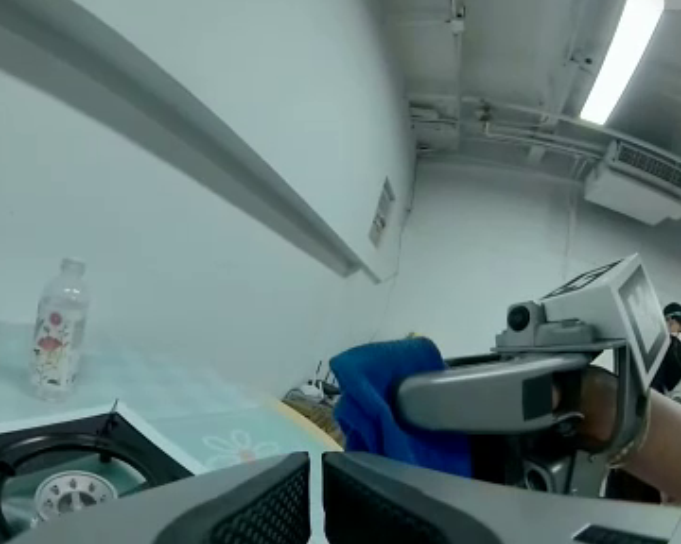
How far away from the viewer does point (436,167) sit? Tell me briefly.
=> From the viewpoint of this photo, point (436,167) is 3.171 m away.
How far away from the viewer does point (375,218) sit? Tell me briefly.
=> From the viewpoint of this photo, point (375,218) is 2.319 m away.
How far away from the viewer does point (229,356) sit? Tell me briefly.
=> From the viewpoint of this photo, point (229,356) is 1.279 m away.
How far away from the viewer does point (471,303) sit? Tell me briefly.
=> From the viewpoint of this photo, point (471,303) is 2.689 m away.
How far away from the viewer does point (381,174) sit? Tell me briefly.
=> From the viewpoint of this photo, point (381,174) is 2.213 m away.
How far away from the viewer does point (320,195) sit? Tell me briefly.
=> From the viewpoint of this photo, point (320,195) is 1.445 m away.
